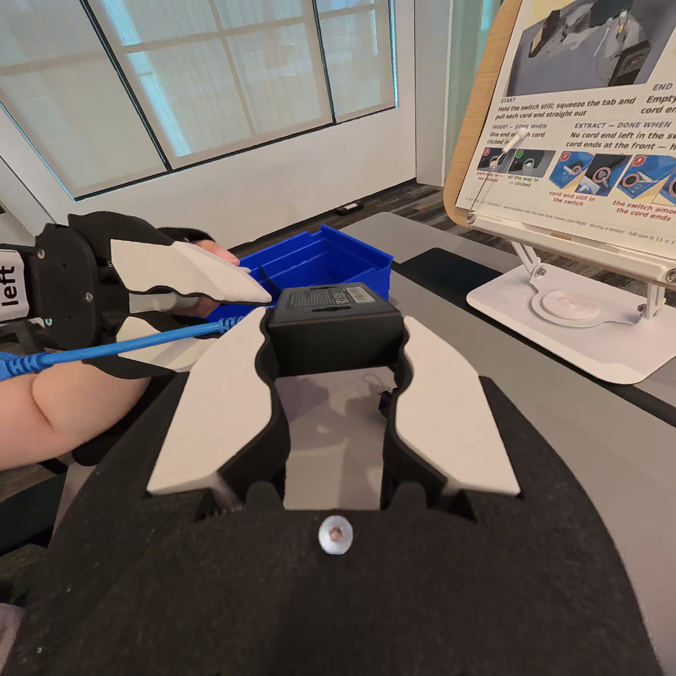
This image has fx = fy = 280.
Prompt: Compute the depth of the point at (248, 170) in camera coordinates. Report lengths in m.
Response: Around 2.503m.

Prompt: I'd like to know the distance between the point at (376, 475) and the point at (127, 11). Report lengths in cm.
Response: I get 304.1cm.

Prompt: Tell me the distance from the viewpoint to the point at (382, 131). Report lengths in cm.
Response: About 289.9cm from the camera.

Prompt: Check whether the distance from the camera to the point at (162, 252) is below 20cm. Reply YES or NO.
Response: YES

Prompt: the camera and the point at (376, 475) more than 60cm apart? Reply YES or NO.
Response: NO

